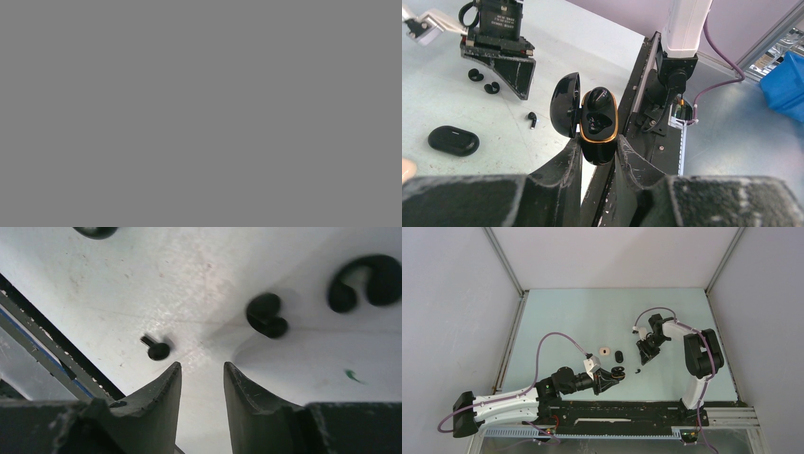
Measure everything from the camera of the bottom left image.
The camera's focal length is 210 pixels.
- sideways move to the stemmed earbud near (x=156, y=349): Left by 3.7 cm.
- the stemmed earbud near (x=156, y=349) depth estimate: 17.0 cm.
